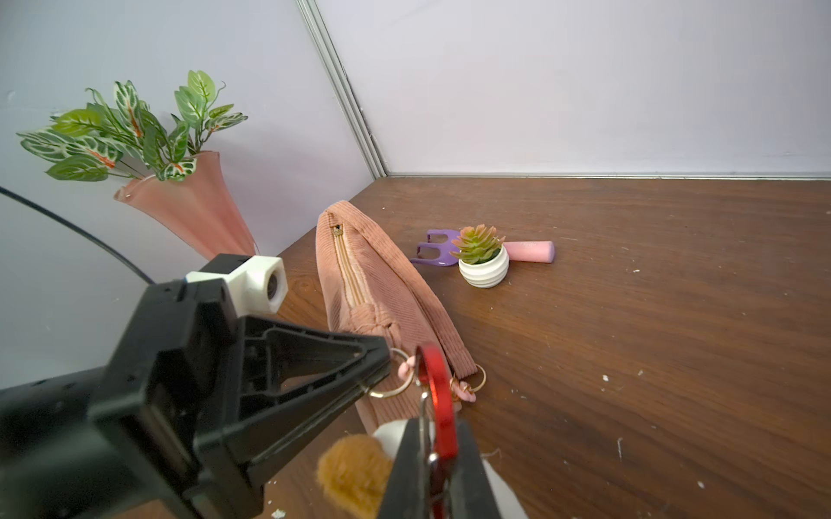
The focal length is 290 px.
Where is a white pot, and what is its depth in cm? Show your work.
Pixel: (483, 274)
Endpoints: (464, 277), (508, 263)
Apparent size = sqrt((508 - 464)**2 + (277 - 263)**2) = 46 px
Physical size ~ 5.8 cm
Depth = focal length * physical size / apparent size = 290 * 5.8 / 46 = 36.6 cm
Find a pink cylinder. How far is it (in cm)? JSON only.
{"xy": [523, 251], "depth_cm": 39.2}
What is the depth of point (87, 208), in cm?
49.7
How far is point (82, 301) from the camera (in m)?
0.50
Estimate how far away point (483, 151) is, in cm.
62.4
